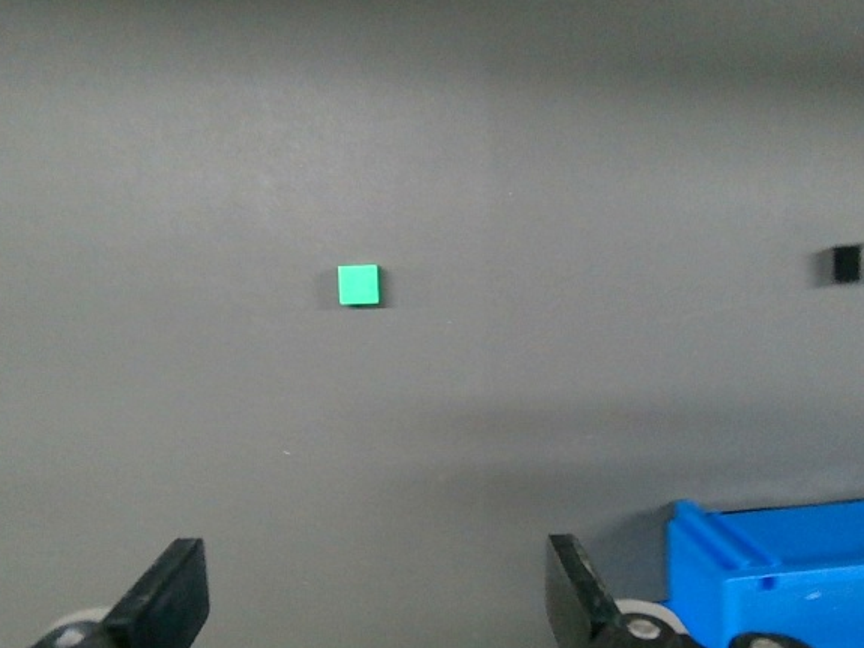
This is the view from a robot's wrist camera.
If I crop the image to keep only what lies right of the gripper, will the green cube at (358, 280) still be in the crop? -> no
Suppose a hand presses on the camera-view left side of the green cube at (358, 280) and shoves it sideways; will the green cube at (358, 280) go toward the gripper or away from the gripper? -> toward the gripper
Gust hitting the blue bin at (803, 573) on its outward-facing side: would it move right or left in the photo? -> left
